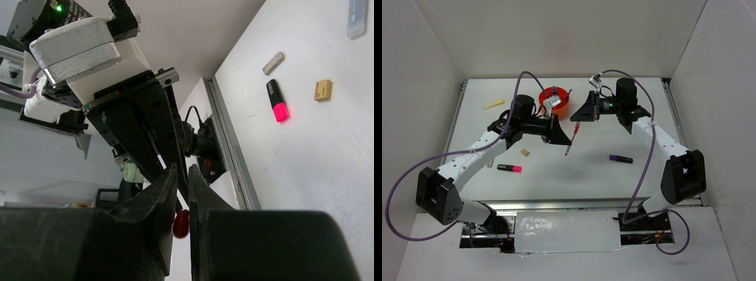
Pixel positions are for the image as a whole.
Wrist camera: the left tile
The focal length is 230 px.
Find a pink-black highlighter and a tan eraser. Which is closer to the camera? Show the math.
Pink-black highlighter: at (276, 101), depth ≈ 46.8 cm
Tan eraser: at (322, 89), depth ≈ 38.5 cm
Depths: 38.5 < 46.8
Closer: tan eraser
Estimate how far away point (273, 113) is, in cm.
48.9
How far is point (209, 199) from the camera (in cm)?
8.6
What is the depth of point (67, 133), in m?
0.491
